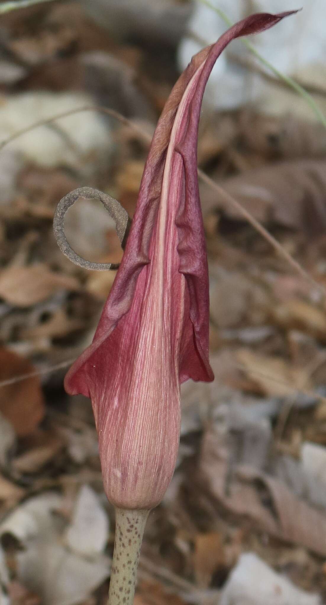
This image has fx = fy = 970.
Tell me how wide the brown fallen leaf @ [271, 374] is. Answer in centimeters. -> 1.9 centimeters
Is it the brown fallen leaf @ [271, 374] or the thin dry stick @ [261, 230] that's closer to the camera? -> the thin dry stick
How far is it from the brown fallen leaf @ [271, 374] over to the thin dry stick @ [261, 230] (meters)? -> 0.146 meters
